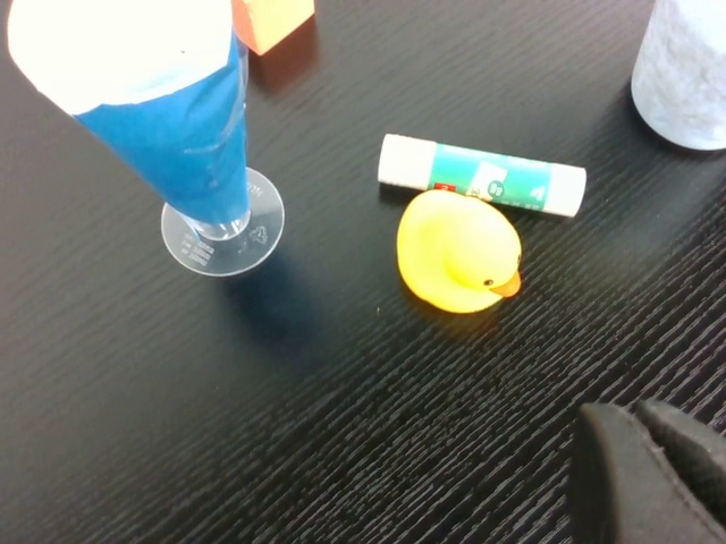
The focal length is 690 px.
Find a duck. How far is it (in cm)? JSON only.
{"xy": [457, 244], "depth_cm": 25.1}
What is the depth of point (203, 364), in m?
0.27
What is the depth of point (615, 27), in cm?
33.3
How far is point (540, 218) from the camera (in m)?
0.29
